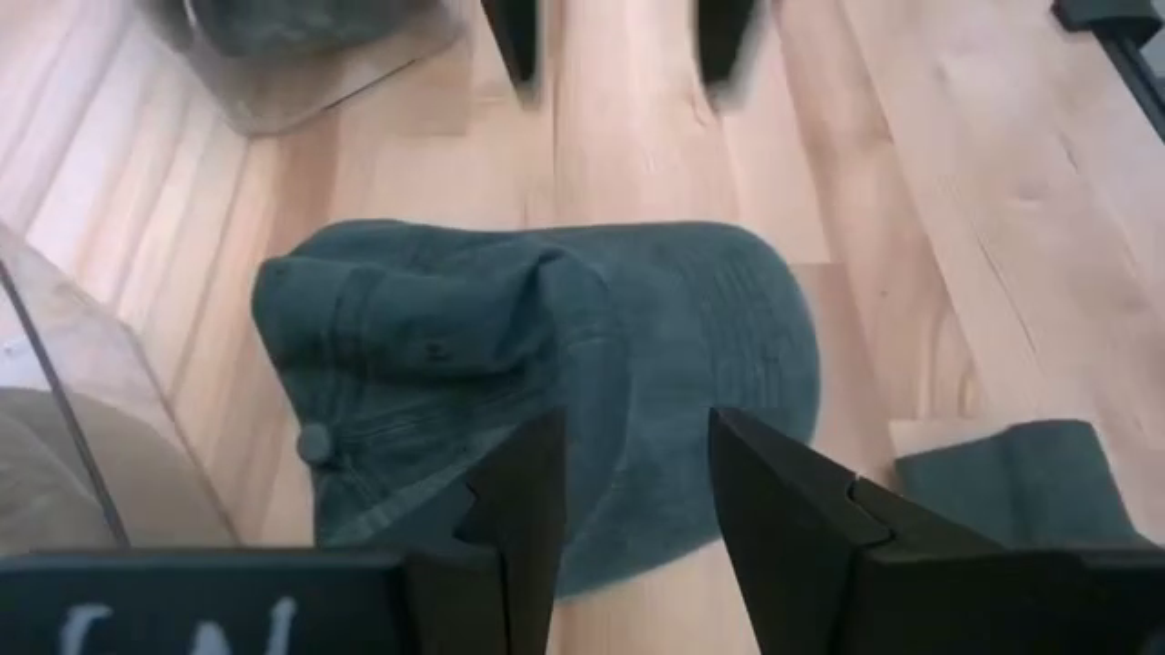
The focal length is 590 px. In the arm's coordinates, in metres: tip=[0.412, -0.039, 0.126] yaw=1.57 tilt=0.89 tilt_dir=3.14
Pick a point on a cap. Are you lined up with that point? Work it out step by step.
Cap: pixel (548, 384)
Where the gripper would land if lowered vertically: (616, 552)
Gap right in the picture ≈ -0.023 m
Gap up in the picture ≈ 0.049 m
Picture right, in the arm's axes = (cos(yaw), sin(yaw)) = (cos(1.57), sin(1.57)) = (0.001, 1.000)
Picture up, in the arm's axes = (-sin(yaw), cos(yaw)) = (-1.000, 0.001)
Move = gap right × picture right + gap up × picture up = -0.023 × (0.001, 1.000) + 0.049 × (-1.000, 0.001) = (-0.049, -0.023) m
New position = tip + move = (0.412, -0.039) + (-0.049, -0.023) = (0.363, -0.062) m
Distance to move = √((-0.049)² + (-0.023)²) = 0.054 m
Lined up (within 0.02 m)? 0.054 ≥ 0.02, so no
